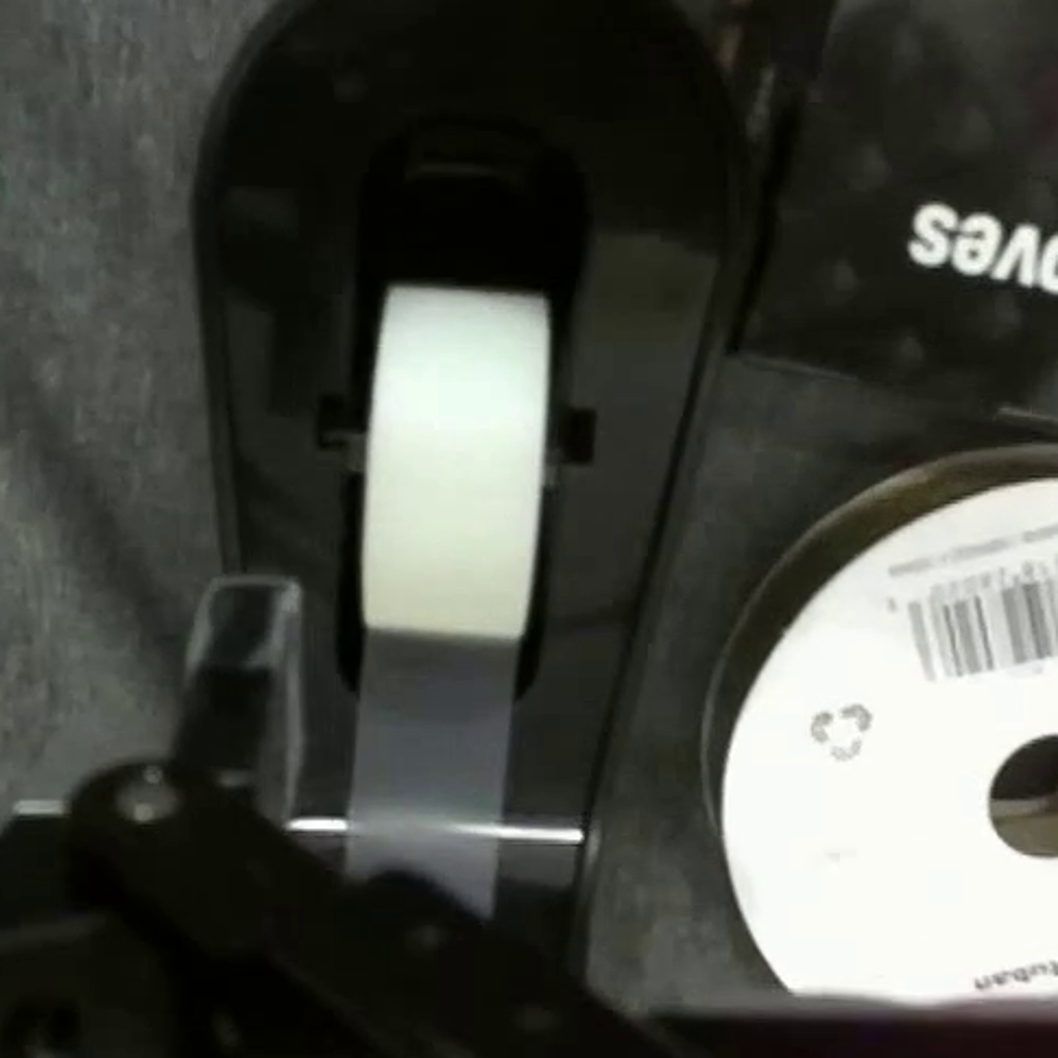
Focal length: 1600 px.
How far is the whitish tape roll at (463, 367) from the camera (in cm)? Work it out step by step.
Physical size ≈ 2.0 cm
Edge pixels: (360, 590), (528, 604)
Size in the image = √((528 - 360)² + (604 - 590)²) = 169 px
Distance from the camera = focal length · physical size / size in the image = 1600 · 2.0 / 169 = 18.9 cm
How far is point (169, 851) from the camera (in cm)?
10.8
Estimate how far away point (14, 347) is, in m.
0.24
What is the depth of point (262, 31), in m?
0.17
